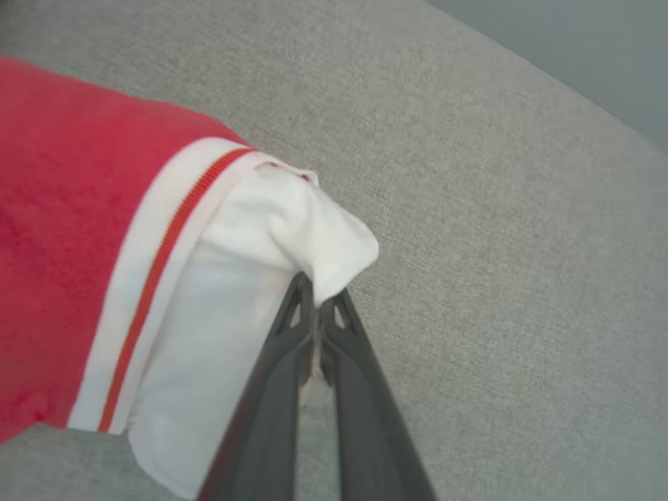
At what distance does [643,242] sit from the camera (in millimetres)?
229

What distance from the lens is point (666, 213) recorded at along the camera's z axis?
9.58 inches

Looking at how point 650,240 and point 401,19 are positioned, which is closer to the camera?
point 401,19

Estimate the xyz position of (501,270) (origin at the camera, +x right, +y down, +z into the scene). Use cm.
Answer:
(8.7, 1.0, 19.0)

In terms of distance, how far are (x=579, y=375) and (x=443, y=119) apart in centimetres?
15.8

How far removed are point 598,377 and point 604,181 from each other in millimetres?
118

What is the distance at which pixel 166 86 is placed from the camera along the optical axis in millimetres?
150

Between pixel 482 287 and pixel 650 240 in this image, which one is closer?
pixel 482 287

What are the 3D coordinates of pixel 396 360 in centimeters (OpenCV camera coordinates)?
(2.9, 5.1, 16.6)

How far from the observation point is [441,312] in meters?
0.176

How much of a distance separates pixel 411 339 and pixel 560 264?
0.101m

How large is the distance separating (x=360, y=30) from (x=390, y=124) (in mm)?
57

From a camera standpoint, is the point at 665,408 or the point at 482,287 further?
the point at 665,408

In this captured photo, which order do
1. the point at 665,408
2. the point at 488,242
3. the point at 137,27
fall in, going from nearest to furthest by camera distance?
the point at 137,27
the point at 488,242
the point at 665,408

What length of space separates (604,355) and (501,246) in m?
0.089

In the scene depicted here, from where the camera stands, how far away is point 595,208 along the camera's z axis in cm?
21.9

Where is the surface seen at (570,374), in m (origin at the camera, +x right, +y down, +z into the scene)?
(0.127, 0.067, 0.196)

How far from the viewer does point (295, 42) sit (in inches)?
6.89

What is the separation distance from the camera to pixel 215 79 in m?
0.158

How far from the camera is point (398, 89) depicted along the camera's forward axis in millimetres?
189

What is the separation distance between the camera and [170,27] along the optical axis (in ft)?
0.509

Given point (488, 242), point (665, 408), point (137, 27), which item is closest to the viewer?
point (137, 27)

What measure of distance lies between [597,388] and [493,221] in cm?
11.1
